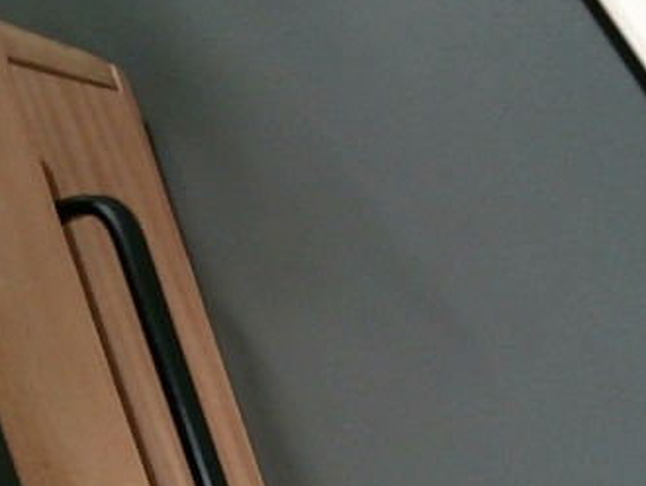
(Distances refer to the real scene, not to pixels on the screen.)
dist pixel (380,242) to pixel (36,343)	8 inches.
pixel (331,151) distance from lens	15 inches.
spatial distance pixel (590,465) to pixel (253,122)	9 inches.
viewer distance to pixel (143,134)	15 inches.
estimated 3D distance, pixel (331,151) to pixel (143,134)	4 inches.
